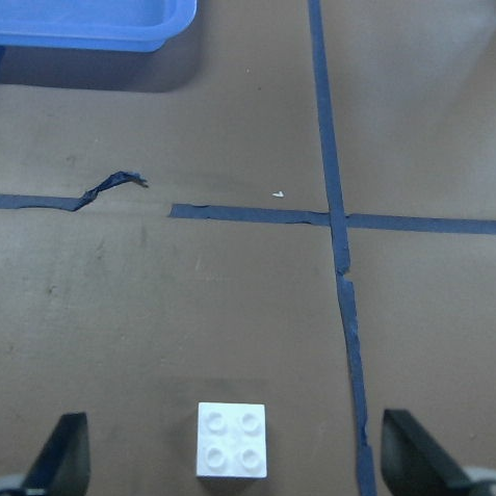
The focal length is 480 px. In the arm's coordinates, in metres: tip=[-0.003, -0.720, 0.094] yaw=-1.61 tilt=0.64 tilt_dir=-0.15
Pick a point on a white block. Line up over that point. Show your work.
White block: pixel (232, 428)
Going straight down, the gripper lands at: (212, 451)
Error right in the image: about 0.010 m
Error up in the image: about 0.010 m
Image right, in the arm's axes = (cos(yaw), sin(yaw)) = (cos(-1.61), sin(-1.61)) = (-0.039, -0.999)
Image up, in the arm's axes = (-sin(yaw), cos(yaw)) = (0.999, -0.039)
Move = error right * image right + error up * image up = 0.010 * (-0.039, -0.999) + 0.010 * (0.999, -0.039) = (0.010, -0.010) m
Goal = tip + move = (-0.003, -0.720) + (0.010, -0.010) = (0.007, -0.730) m
Distance to move = sqrt(0.010^2 + (-0.010)^2) = 0.014 m
Lined up to begin with (within 0.02 m)? 0.014 < 0.02, so yes
